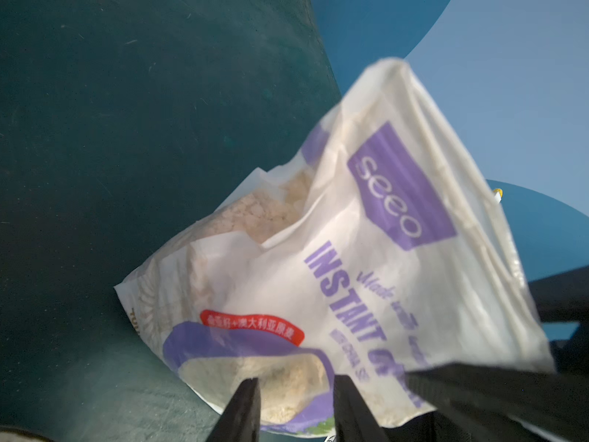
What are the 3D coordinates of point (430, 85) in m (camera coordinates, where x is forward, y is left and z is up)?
(0.474, -0.253, 0.232)

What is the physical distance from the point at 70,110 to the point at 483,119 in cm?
55.9

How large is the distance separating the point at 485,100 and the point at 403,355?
0.498 m

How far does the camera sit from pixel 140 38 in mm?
239

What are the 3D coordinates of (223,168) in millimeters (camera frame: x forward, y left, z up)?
(264, 75, 50)

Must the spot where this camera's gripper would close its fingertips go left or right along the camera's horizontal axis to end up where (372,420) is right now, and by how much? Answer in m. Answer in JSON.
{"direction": "right", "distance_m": 0.020}

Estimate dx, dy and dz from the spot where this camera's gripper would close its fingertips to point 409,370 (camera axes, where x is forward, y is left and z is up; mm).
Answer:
(13, -50, -4)

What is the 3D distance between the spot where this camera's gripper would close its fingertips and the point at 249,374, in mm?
26

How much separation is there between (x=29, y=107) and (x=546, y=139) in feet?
2.037

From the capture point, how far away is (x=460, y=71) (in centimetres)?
44.6

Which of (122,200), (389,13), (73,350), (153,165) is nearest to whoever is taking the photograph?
(73,350)

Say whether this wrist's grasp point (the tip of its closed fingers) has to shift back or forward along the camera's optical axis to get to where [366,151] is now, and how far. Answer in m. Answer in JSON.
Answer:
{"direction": "back", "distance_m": 0.024}

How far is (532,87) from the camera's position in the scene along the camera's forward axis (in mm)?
400

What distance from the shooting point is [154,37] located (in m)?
0.250

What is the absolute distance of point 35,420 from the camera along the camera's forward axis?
128mm

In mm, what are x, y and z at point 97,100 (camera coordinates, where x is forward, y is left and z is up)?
(199, 151, 86)

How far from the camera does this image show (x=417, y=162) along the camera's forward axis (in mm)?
64

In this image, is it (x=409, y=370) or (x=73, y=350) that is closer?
(x=409, y=370)

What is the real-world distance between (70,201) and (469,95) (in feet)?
1.855

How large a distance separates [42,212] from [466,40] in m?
0.594

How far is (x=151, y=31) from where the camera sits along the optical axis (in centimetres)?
25.0

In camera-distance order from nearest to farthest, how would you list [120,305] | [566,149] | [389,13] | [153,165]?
[120,305]
[153,165]
[566,149]
[389,13]

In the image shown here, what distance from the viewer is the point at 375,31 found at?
1.668 ft

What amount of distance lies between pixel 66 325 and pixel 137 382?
0.056 meters

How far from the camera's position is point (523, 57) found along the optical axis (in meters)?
0.401

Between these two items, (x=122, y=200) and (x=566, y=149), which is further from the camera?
(x=566, y=149)

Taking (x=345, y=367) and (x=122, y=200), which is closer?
(x=345, y=367)
